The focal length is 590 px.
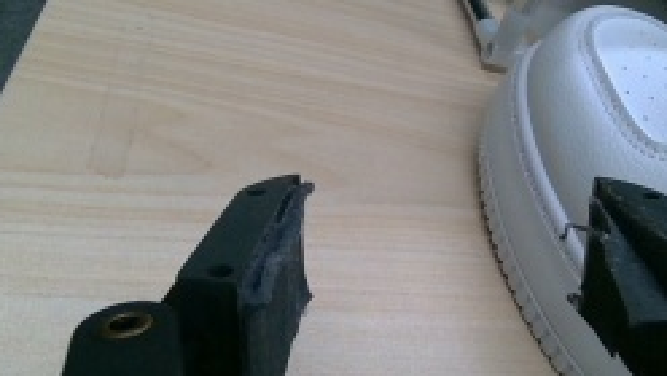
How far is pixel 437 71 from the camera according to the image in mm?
251

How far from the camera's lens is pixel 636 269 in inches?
3.18

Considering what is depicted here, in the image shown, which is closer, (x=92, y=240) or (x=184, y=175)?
(x=92, y=240)

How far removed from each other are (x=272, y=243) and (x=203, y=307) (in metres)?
0.017

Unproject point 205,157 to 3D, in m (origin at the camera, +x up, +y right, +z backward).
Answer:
(0.009, -0.038, -0.182)

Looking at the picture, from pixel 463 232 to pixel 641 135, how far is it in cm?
6.2

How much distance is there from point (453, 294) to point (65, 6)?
0.168 m

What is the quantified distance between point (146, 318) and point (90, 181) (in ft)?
0.347

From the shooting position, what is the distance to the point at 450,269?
0.172 m

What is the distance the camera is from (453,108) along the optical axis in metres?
0.233

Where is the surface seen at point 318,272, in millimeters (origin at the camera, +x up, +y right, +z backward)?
(-23, -4, -161)

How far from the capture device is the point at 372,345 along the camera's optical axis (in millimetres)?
149

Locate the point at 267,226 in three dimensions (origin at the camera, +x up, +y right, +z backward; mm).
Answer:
(-6, -9, -86)

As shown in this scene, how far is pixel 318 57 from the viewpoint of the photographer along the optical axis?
23.5 centimetres

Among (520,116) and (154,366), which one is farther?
(520,116)

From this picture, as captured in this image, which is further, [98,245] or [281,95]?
[281,95]

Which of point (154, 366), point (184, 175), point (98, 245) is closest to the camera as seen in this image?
point (154, 366)

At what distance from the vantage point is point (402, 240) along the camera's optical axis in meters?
0.177

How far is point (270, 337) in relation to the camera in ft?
0.265

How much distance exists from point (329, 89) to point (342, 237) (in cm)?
7.2

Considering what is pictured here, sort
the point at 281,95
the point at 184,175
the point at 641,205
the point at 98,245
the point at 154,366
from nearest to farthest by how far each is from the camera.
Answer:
1. the point at 154,366
2. the point at 641,205
3. the point at 98,245
4. the point at 184,175
5. the point at 281,95

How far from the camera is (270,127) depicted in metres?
0.199

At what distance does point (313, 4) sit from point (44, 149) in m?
0.139
